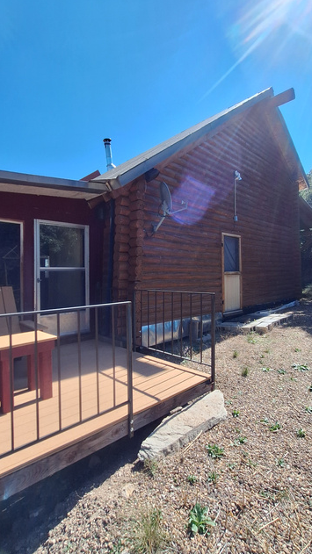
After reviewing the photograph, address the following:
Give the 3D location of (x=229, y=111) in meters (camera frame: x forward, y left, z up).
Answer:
(6.33, -1.70, 3.84)

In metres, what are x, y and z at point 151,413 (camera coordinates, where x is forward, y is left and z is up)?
(2.59, 0.05, -1.29)

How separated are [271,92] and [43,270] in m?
8.04

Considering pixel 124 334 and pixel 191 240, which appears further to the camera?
pixel 191 240

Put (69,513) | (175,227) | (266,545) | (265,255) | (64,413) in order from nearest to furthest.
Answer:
(266,545) → (69,513) → (64,413) → (175,227) → (265,255)

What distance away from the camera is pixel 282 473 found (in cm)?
202

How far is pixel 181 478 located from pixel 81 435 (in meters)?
0.79

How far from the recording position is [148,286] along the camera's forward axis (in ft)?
16.5

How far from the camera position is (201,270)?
6.33 m

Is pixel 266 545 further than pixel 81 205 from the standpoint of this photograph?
No

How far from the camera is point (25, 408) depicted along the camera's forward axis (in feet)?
7.88

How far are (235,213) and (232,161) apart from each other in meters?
1.40

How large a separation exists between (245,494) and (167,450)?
65cm

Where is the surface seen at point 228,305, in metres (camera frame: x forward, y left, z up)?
(7.44, -1.94, -0.74)

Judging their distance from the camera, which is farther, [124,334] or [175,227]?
[175,227]

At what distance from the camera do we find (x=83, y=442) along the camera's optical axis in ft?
6.65

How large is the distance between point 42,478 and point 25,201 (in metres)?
3.58

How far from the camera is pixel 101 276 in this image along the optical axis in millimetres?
5034

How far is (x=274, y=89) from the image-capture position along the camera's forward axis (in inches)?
313

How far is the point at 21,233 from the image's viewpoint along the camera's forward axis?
4.06 m

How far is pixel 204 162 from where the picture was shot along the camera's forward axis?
6.47 meters

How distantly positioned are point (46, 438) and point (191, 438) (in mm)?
1242

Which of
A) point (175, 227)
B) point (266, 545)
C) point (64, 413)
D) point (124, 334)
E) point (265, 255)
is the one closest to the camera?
point (266, 545)
